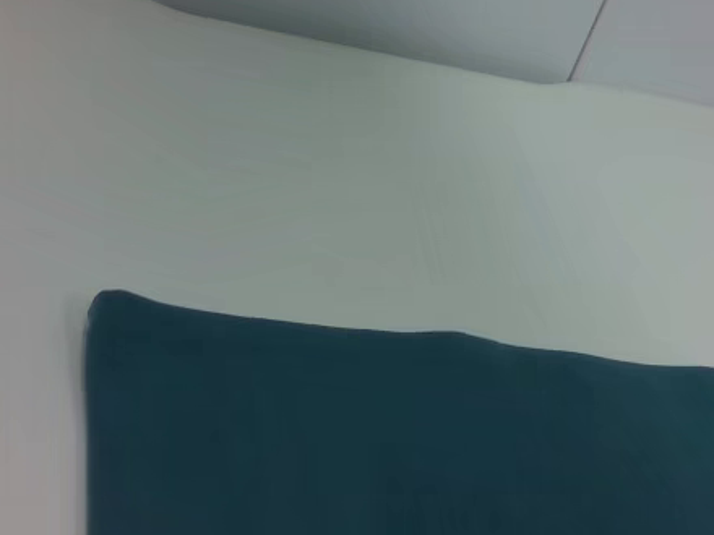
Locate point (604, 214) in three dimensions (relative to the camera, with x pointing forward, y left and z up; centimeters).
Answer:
(66.0, -16.1, 3.5)

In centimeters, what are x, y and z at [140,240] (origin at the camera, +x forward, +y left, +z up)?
(48.1, 10.7, 1.3)

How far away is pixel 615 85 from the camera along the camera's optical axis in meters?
0.87

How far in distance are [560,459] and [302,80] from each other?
36.6 centimetres

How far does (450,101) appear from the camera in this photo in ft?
2.46

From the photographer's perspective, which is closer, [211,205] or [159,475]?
[159,475]

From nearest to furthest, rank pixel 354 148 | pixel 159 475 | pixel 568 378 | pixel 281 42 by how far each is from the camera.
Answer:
pixel 159 475 < pixel 568 378 < pixel 354 148 < pixel 281 42

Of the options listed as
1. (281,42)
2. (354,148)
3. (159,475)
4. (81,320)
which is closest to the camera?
(159,475)

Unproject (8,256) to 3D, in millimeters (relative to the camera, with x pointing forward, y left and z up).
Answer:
(440, 157, 5)

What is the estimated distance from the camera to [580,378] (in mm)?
490

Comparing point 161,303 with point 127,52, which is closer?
point 161,303

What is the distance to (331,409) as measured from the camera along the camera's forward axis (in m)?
0.42

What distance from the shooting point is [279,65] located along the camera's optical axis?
0.71 metres

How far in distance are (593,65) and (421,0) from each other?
166 millimetres

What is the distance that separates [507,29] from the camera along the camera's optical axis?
2.708 feet

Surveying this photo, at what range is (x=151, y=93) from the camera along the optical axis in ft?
2.02

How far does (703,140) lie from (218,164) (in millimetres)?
449

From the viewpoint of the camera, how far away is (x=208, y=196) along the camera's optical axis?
535 mm

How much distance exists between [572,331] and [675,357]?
0.06m

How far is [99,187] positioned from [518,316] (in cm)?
23.0

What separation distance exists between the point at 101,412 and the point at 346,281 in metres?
0.17

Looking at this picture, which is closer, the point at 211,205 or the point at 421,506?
the point at 421,506

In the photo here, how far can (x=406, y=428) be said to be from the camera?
42.2 cm
